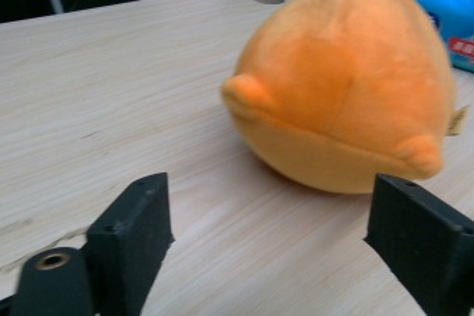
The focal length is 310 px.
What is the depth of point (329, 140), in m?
0.146
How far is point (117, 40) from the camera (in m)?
0.347
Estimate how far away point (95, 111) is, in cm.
25.5
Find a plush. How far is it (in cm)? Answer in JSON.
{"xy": [338, 89], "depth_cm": 13.9}
